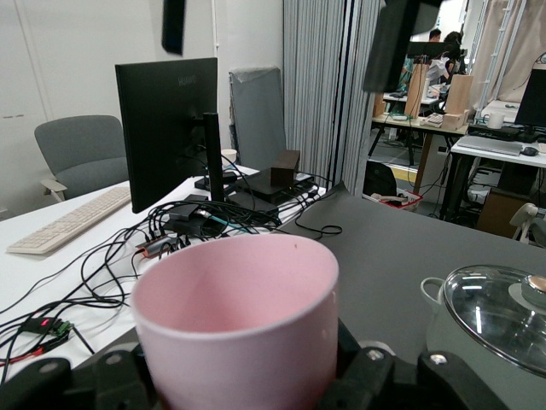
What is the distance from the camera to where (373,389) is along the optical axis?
8.9 centimetres

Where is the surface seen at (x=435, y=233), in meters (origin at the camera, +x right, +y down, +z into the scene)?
(0.478, 0.075, 0.986)

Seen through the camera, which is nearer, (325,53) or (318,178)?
(318,178)

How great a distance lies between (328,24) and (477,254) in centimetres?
187.4

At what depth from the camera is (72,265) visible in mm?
818

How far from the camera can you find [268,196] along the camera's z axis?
110.7 cm

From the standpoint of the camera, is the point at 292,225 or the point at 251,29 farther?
the point at 251,29

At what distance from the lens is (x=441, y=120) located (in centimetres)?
233.2

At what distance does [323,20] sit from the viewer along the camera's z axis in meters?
2.187

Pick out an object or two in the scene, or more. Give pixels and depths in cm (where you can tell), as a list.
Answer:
- cup (239, 315): 14.5 cm
- glass lid (499, 320)

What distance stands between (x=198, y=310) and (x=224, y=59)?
2227 mm

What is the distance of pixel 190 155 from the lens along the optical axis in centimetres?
95.6

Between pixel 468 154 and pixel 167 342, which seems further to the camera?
pixel 468 154

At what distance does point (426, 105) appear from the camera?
2548mm

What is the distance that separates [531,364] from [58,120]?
2.072 meters

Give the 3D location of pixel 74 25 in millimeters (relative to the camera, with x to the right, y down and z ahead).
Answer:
(-1213, -1105, 1976)

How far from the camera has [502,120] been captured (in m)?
2.146

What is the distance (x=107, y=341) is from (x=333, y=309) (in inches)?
25.34
